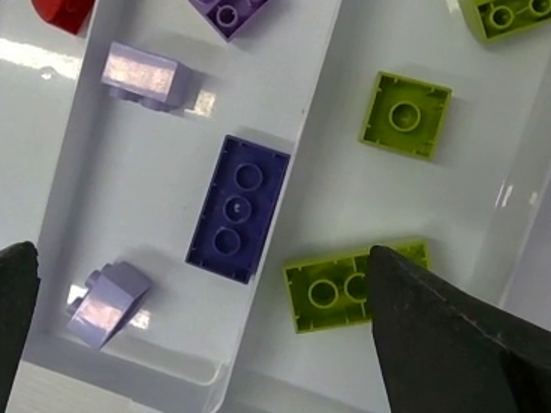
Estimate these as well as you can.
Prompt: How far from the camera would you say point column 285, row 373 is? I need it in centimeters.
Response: 29.5 cm

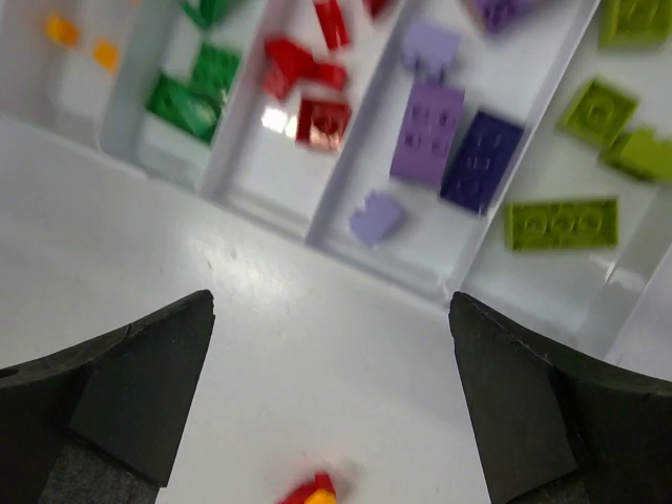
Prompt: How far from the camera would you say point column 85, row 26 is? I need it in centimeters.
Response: 30.8 cm

